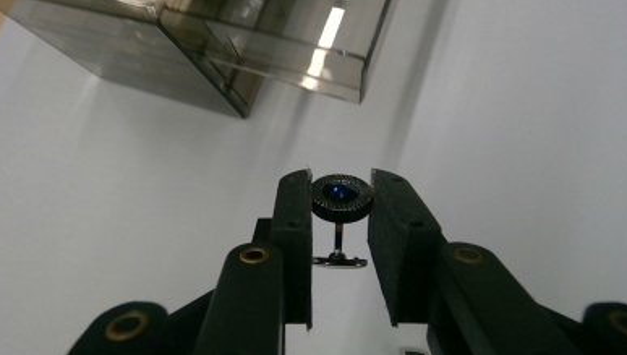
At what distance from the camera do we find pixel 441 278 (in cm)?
7.1

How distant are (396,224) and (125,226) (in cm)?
21.8

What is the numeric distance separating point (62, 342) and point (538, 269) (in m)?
0.298

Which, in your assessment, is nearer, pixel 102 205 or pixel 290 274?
pixel 290 274

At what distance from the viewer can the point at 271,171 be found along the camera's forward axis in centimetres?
23.1

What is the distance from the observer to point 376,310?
7.90 inches

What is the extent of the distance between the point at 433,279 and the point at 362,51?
0.639ft

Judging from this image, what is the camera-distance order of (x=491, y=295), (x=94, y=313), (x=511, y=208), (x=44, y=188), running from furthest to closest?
(x=44, y=188), (x=94, y=313), (x=511, y=208), (x=491, y=295)

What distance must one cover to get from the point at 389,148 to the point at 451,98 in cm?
5.0

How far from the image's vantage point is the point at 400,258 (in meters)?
0.078

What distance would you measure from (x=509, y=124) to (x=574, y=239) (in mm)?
73

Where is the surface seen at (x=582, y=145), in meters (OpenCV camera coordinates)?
(0.153, -0.018, 0.203)

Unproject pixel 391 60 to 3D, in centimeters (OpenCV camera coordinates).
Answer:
(5.1, -7.7, 23.4)

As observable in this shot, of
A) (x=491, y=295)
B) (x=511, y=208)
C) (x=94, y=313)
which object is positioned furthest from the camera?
(x=94, y=313)

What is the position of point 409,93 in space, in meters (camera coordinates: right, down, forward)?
(0.061, -0.054, 0.227)

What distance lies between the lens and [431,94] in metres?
0.224

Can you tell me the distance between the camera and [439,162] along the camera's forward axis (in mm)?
214

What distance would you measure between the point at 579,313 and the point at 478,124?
0.114m

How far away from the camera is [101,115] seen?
26.4 cm

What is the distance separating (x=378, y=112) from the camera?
22.8 centimetres

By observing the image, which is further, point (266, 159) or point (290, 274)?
point (266, 159)

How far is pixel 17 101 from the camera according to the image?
28.1 cm

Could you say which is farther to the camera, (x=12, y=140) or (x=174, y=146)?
(x=12, y=140)
